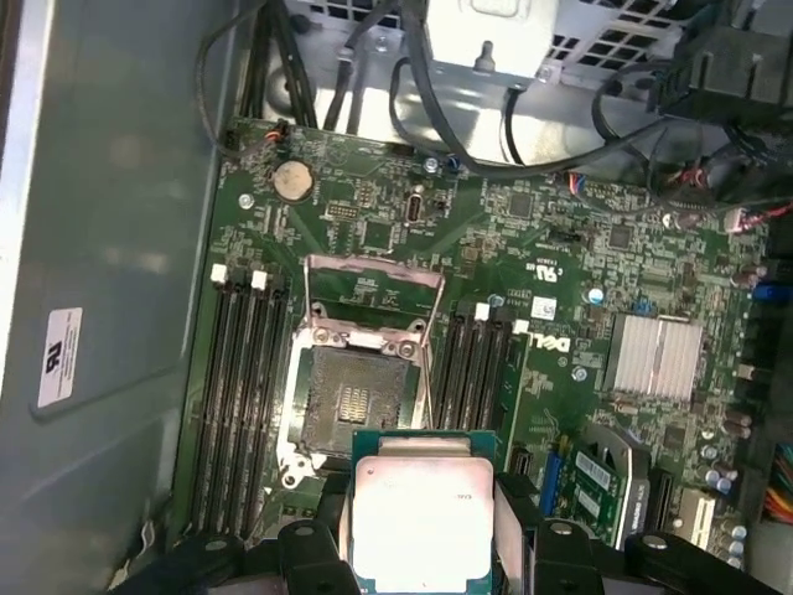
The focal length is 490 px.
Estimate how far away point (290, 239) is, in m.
0.265
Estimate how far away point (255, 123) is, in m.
0.261
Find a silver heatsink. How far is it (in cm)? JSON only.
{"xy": [653, 356], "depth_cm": 26.3}
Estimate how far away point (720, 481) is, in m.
0.274
